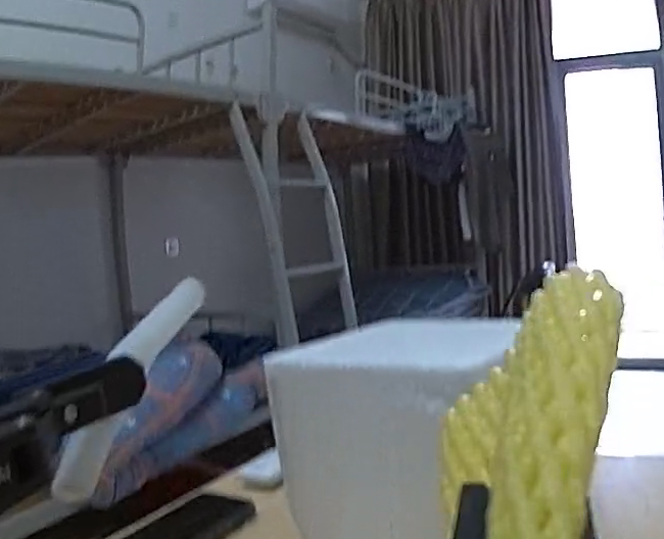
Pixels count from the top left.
Input: What distance is the surface at [194, 484] from the camera at in centimetres?
Output: Maybe 200 centimeters.
Input: How far into the scene is the surface at [102, 253], counting from the camera in centimetres?
Output: The camera is 274 centimeters from the surface at [102, 253].
Input: Length of the straight line joining the surface at [288, 133] and the surface at [83, 206] in centimetres?
Output: About 98 centimeters.
Input: How far is the surface at [72, 260] from me, looking through this camera in centimetres?
Output: Around 260 centimeters.
Input: i need the depth for the surface at [288, 133]
Report lengths in centimetres.
Output: I'd estimate 279 centimeters.
